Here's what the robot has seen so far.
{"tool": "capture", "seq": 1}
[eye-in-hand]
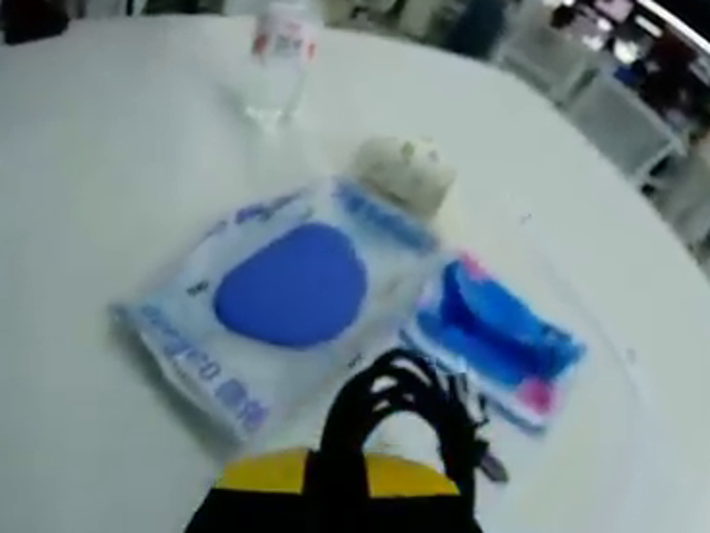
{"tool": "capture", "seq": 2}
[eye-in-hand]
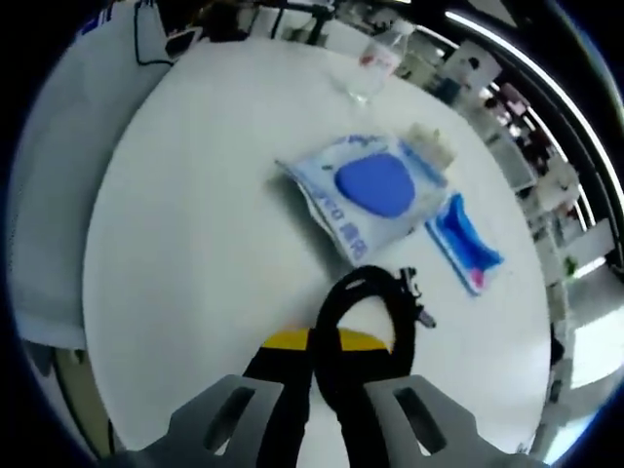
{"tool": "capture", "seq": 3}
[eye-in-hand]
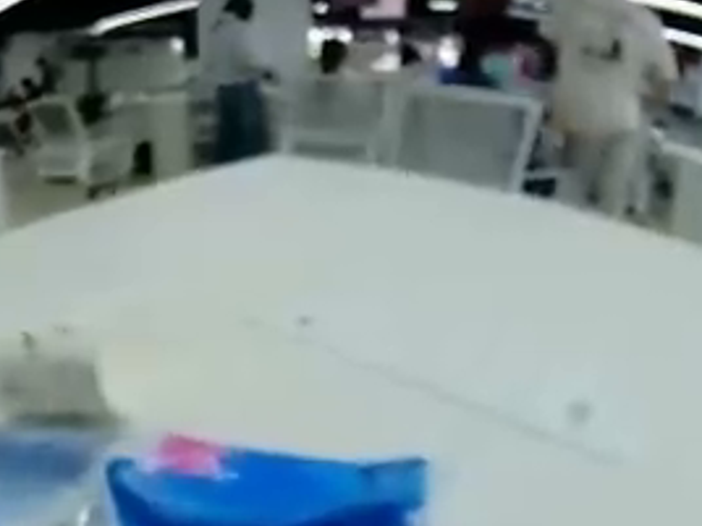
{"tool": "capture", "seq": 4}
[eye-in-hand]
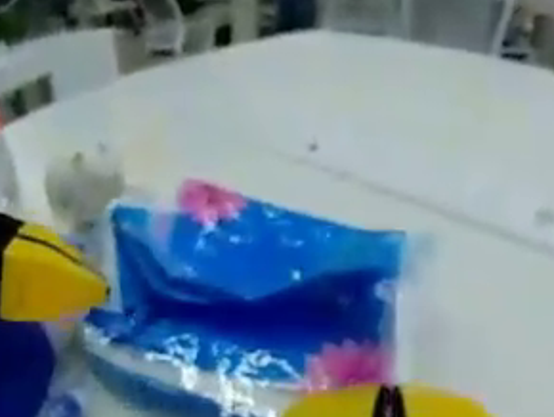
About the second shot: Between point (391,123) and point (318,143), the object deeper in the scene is point (391,123).
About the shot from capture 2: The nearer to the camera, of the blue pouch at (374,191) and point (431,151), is the blue pouch at (374,191).
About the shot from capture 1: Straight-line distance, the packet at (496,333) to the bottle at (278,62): 288 millimeters.
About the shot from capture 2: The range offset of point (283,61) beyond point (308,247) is 135 millimeters.
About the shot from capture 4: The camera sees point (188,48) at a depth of 3050 millimeters.
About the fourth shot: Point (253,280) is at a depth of 145 millimeters.
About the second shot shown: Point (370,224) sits 179 millimeters from the camera.
